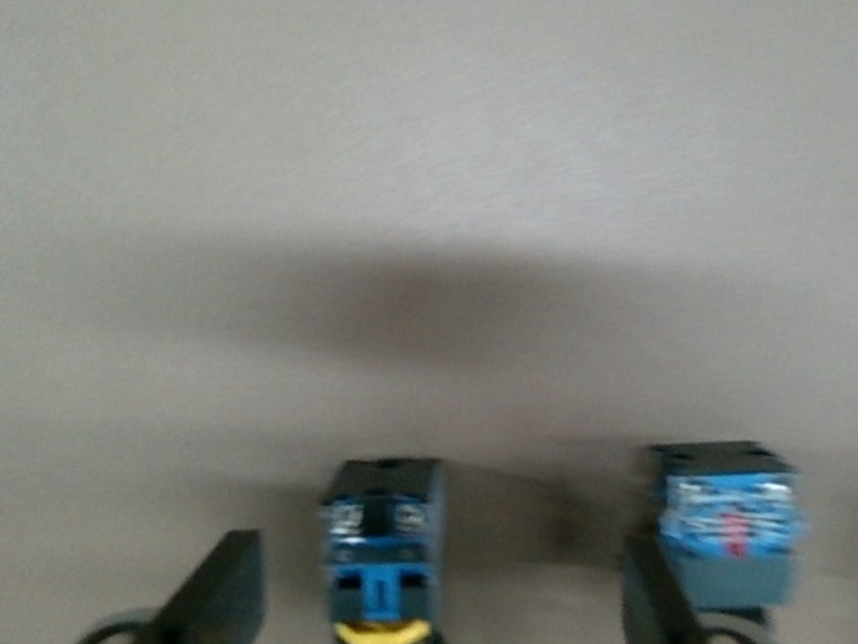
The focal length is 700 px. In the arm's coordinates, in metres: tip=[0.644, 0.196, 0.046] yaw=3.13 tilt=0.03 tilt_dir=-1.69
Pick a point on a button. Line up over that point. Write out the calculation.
Button: at (383, 592)
Where the gripper would land: (457, 485)
Error right in the image ≈ -0.019 m
Error up in the image ≈ -0.017 m
Image right, in the arm's axes = (cos(yaw), sin(yaw)) = (cos(3.13), sin(3.13)) = (-1.000, 0.012)
Image up, in the arm's axes = (-sin(yaw), cos(yaw)) = (-0.012, -1.000)
Move = error right × image right + error up × image up = -0.019 × (-1.000, 0.012) + (-0.017) × (-0.012, -1.000) = (0.019, 0.017) m
Target = tip + move = (0.644, 0.196) + (0.019, 0.017) = (0.663, 0.213) m
Distance to move = √(0.019² + 0.017²) = 0.025 m
Already lined up (within 0.02 m)? 0.025 ≥ 0.02, so no
